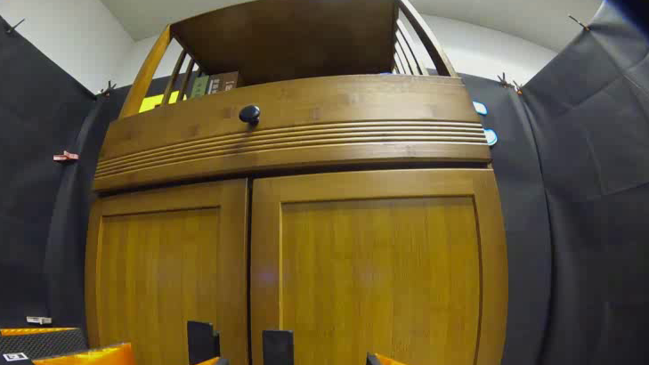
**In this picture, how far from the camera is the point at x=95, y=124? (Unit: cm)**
Approximately 90.5cm

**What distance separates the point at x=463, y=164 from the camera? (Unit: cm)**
Approximately 30.5cm

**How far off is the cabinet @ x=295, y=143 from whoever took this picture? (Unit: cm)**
Approximately 33.0cm

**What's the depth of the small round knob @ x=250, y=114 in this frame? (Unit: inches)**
Approximately 13.2in

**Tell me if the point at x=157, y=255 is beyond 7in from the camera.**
Yes

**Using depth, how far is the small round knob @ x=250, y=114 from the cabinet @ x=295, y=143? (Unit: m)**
Approximately 0.071m

